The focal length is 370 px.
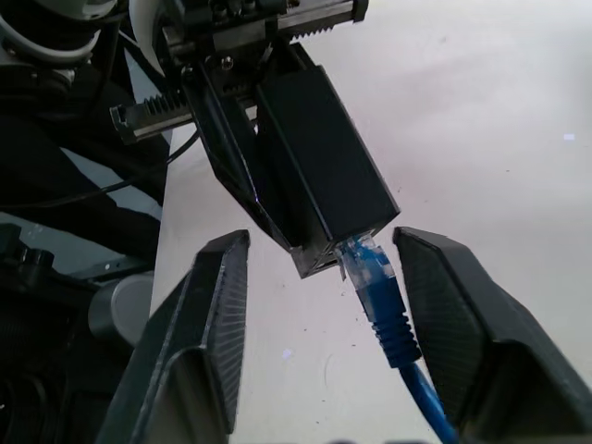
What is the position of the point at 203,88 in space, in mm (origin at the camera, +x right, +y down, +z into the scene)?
(-30, -46, 124)

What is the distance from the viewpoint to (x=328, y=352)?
0.623 feet

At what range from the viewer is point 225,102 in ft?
0.389

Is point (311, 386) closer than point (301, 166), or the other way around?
point (301, 166)

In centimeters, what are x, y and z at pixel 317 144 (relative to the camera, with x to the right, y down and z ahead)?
(0.7, -2.1, 9.7)

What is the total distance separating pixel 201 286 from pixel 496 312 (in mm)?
54

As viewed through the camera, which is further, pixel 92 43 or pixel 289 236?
pixel 92 43

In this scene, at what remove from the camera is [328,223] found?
91 millimetres

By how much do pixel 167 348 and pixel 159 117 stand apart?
10.4 centimetres

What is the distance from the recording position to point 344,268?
9.7cm

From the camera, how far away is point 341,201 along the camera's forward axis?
9.3 centimetres

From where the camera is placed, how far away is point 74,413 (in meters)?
0.312

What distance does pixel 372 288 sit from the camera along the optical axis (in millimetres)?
86

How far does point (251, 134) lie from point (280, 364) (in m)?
0.132

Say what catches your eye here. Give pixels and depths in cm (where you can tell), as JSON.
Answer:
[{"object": "box", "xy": [318, 157], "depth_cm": 9.6}, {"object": "cable", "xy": [385, 304]}]

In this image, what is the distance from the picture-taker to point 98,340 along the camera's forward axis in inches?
14.54

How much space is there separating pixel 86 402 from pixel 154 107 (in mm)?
305

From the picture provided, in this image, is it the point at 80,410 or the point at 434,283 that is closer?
the point at 434,283
